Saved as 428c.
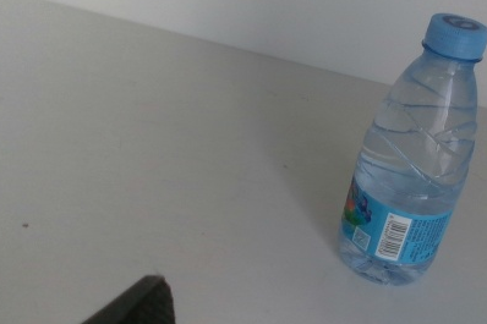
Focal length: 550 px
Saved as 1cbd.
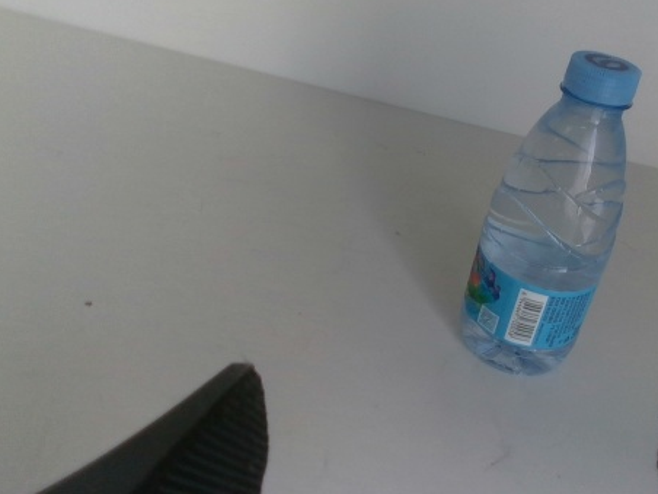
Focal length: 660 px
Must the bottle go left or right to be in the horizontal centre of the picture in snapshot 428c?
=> left
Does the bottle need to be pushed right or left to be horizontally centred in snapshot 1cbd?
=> left
